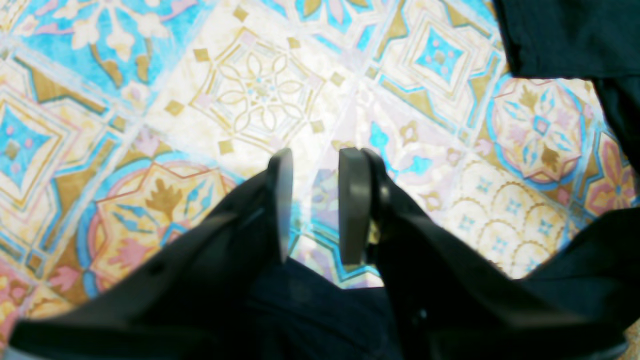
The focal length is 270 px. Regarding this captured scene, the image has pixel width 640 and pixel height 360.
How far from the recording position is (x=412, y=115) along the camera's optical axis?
0.174 metres

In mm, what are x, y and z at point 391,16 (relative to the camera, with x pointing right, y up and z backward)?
(43, 109, -178)

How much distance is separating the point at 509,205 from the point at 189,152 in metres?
0.203

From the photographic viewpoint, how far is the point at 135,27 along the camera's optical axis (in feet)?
0.468

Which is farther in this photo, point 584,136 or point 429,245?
point 584,136

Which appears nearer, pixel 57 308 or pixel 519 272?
pixel 57 308

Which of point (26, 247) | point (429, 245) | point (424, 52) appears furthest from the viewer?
point (424, 52)

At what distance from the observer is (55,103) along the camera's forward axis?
131 millimetres

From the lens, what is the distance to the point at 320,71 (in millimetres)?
164

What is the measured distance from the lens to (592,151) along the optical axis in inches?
8.01

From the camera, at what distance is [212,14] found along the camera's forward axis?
153mm

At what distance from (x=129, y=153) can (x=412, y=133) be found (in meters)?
0.160

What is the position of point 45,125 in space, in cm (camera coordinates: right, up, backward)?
(-13.6, 2.8, -13.0)

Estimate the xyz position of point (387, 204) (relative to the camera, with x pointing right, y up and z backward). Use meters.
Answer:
(0.020, -0.007, -0.086)

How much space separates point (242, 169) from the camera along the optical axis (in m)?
0.149

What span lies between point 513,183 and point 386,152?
0.095m

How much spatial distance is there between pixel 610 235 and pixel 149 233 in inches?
11.87

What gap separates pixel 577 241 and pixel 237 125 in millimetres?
245

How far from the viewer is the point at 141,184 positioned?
0.449 ft

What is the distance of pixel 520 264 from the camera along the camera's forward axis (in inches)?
7.15

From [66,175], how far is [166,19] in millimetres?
95

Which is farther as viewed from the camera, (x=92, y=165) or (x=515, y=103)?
(x=515, y=103)

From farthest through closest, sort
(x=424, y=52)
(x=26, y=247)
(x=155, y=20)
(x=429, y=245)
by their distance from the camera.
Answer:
(x=424, y=52) → (x=155, y=20) → (x=26, y=247) → (x=429, y=245)
